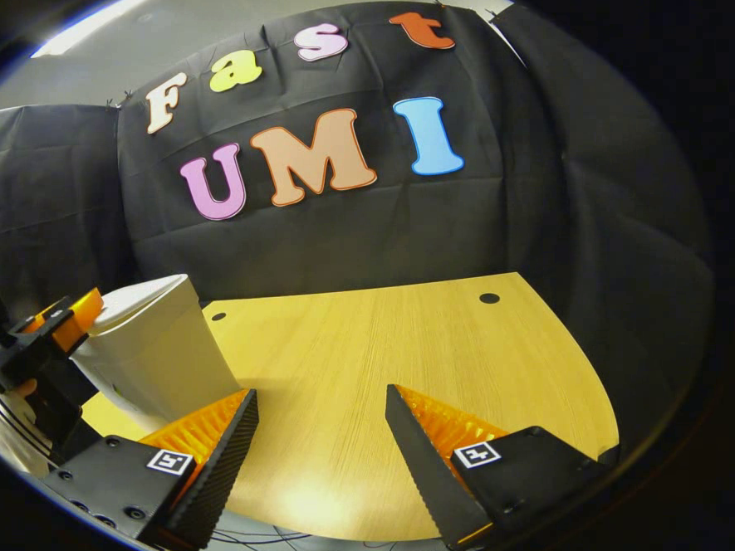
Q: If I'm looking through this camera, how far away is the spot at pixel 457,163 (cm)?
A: Approximately 73.8 centimeters.
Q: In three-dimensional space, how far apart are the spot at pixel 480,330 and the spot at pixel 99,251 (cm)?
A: Approximately 147.6 centimeters.
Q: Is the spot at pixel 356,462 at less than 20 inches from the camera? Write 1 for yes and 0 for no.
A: 1
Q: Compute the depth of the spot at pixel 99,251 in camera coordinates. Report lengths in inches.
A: Approximately 30.4 inches.
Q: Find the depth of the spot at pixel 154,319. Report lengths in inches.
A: Approximately 9.5 inches.
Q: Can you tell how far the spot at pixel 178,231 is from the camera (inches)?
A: Approximately 35.5 inches.
